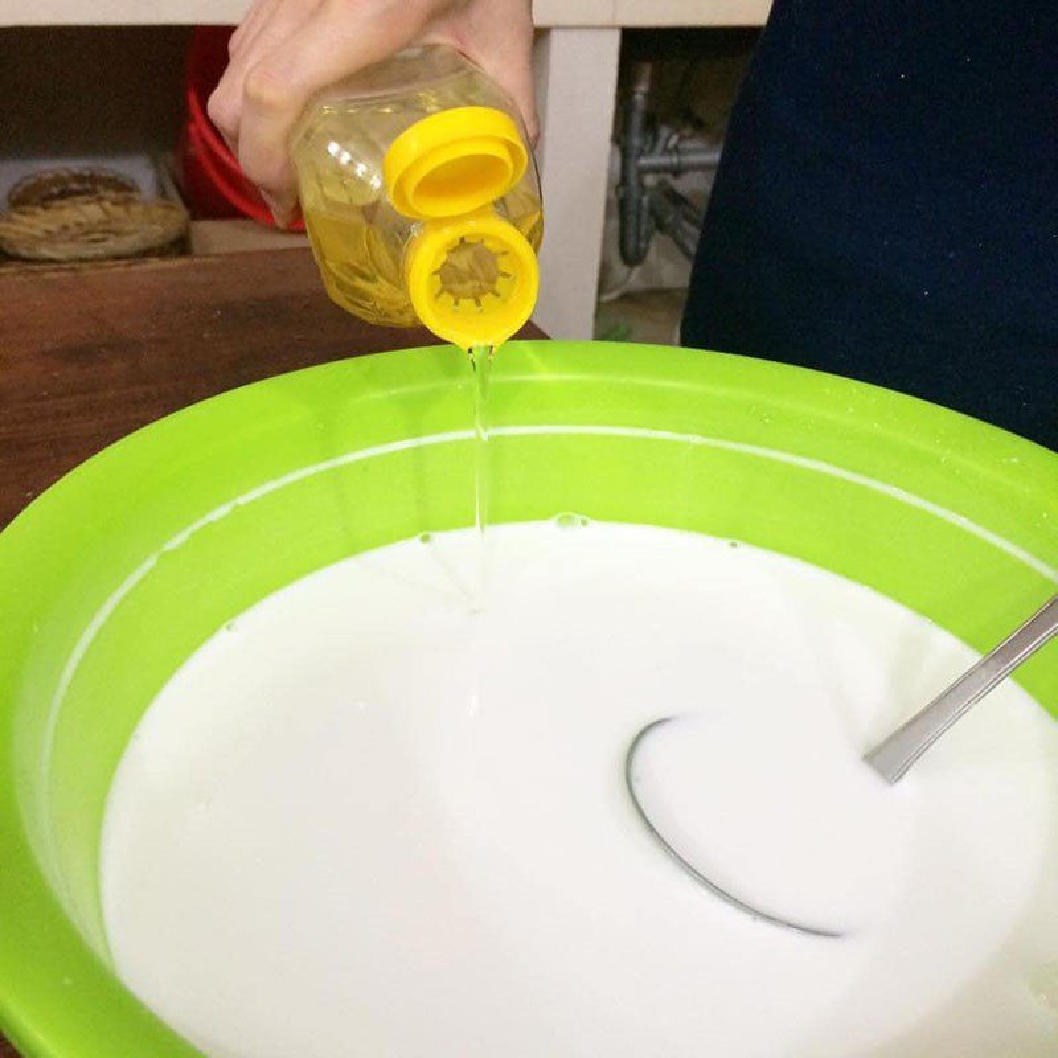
**Question:** Tell me how wide the yellow bottle cap at (454, 163) is.
**Answer:** That'd be about 0.04 m.

**Question:** What's the range from the camera to the yellow bottle cap at (454, 163)?
**Answer:** Approximately 0.54 m.

**Question:** The drain pipe at (631, 173) — depth?
**Answer:** It's 1.46 m away.

